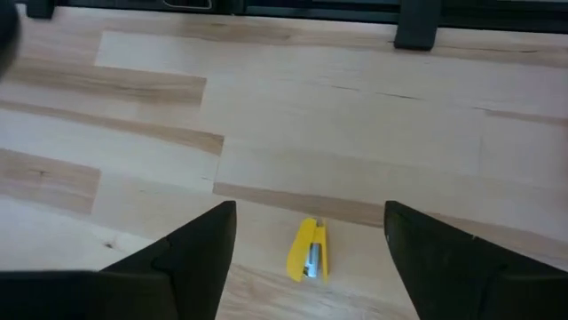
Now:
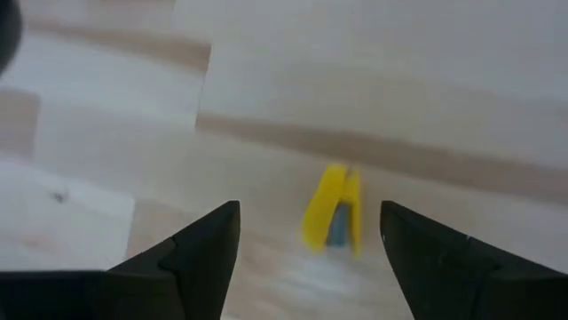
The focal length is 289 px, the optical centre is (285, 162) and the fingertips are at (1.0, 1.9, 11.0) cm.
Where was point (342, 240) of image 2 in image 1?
[314, 272]
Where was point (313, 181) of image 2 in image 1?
[294, 229]
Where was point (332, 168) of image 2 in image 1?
[307, 220]
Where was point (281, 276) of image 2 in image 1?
[273, 301]
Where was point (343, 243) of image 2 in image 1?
[316, 275]
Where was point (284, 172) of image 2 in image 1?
[274, 222]
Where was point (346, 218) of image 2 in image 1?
[317, 255]
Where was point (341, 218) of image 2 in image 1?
[313, 255]
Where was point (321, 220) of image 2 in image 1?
[300, 257]
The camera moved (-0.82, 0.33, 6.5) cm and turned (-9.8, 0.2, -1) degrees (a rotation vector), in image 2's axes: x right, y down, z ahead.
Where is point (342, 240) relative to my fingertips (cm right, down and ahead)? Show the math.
Same point in image 1: (314, 272)
Lens distortion: small
Without the rotation = (314, 272) rotated by (9.8, -0.2, 1) degrees = (310, 219)
Parallax in x = 310 - 342 = -32 px
Pixels from centre = 310 - 285 = 25 px
Depth = (focal length · move right - pixels from centre · move ahead) / parallax = (289 · (-0.82) - 25 · 6.5) / (-32) = (-236.98 - 162.5) / (-32) = -399.48 / (-32) = 12.5 cm
Right of the camera = (x - centre x) · depth / focal length = (342 - 285) · 12.5 / 289 = 2.5 cm
Down from the camera = (y - centre y) · depth / focal length = (240 - 162) · 12.5 / 289 = 3.4 cm
From the fingertips = (right, down, depth) - fingertips = (2.5, 3.4, 12.5) - (1.0, 1.9, 11.0) = (1.5, 1.5, 1.5) cm
Between the fingers? no
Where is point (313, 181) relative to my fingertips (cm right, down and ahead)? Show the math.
Same point in image 1: (294, 229)
Lens distortion: small
Without the rotation = (294, 229) rotated by (9.8, -0.2, 1) degrees = (292, 179)
Parallax in x = 292 - 313 = -21 px
Pixels from centre = 292 - 285 = 7 px
Depth = (focal length · move right - pixels from centre · move ahead) / parallax = (289 · (-0.82) - 7 · 6.5) / (-21) = (-236.98 - 45.5) / (-21) = -282.48 / (-21) = 13.5 cm
Right of the camera = (x - centre x) · depth / focal length = (313 - 285) · 13.5 / 289 = 1.3 cm
Down from the camera = (y - centre y) · depth / focal length = (181 - 162) · 13.5 / 289 = 0.9 cm
From the fingertips = (right, down, depth) - fingertips = (1.3, 0.9, 13.5) - (1.0, 1.9, 11.0) = (0.3, -1.0, 2.5) cm
Between the fingers? no
